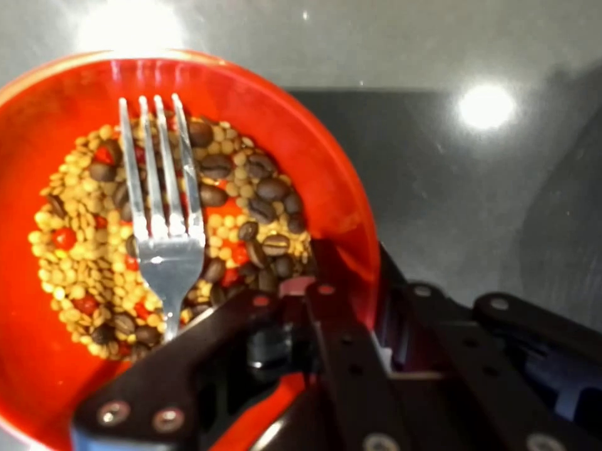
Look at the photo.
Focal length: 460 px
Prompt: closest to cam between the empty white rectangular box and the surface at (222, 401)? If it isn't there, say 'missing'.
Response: missing

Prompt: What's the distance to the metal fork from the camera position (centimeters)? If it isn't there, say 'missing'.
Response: 16.2 centimetres

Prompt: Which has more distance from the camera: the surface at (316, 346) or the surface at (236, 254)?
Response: The surface at (236, 254)

